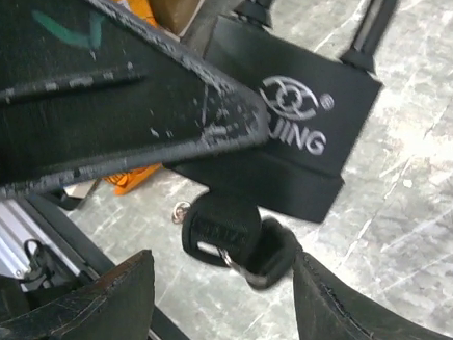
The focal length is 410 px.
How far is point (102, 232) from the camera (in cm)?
51.3
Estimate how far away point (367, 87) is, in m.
0.113
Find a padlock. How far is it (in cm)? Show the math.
Location: (318, 97)
Opposite edges: (207, 48), (377, 97)
Span in the image = √((377 - 207)² + (97 - 48)²) = 177 px
Real span ≈ 4.9 cm
Depth = focal length · real span / span in the image = 410 · 4.9 / 177 = 11.4 cm
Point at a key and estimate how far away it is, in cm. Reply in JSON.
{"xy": [221, 224], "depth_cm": 13.7}
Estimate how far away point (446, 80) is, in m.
0.324
